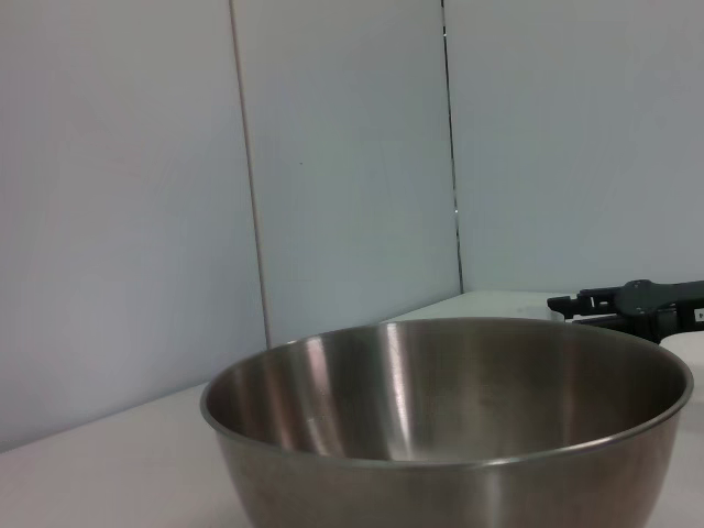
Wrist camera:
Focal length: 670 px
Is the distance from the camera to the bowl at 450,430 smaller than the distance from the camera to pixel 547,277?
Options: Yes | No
Yes
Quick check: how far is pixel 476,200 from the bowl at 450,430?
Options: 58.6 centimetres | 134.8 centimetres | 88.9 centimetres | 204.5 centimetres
58.6 centimetres
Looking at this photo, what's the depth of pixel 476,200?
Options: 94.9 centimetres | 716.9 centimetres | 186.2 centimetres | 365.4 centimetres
94.9 centimetres
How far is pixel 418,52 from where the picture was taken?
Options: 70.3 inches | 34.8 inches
34.8 inches
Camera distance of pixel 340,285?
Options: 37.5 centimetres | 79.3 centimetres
79.3 centimetres
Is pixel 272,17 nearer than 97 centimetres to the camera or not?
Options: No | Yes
Yes
